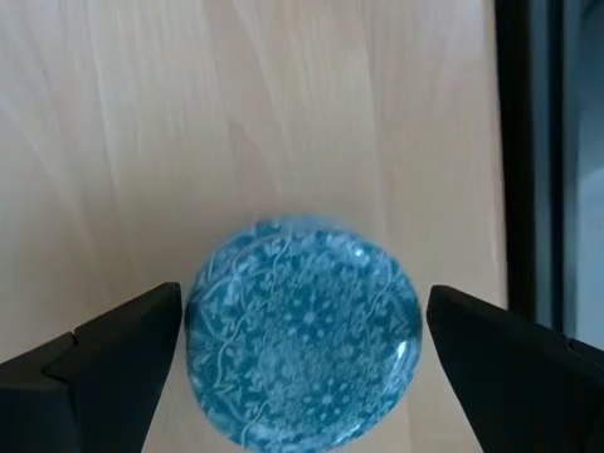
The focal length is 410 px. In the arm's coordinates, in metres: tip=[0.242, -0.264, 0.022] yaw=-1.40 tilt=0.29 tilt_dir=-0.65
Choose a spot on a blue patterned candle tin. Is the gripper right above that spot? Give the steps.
Blue patterned candle tin: pixel (302, 334)
Where the gripper would land: (303, 301)
Gap right in the picture ≈ -0.003 m
Gap up in the picture ≈ -0.006 m
Picture right, in the arm's axes = (cos(yaw), sin(yaw)) = (cos(-1.40), sin(-1.40)) = (0.170, -0.985)
Picture up, in the arm's axes = (-sin(yaw), cos(yaw)) = (0.985, 0.170)
Move = gap right * picture right + gap up * picture up = -0.003 * (0.170, -0.985) + (-0.006) * (0.985, 0.170) = (-0.006, 0.002) m
New position = tip + move = (0.242, -0.264) + (-0.006, 0.002) = (0.236, -0.262) m
Length of the move = sqrt((-0.006)^2 + 0.002^2) = 0.006 m
Lined up (within 0.02 m)? 0.006 < 0.02, so yes
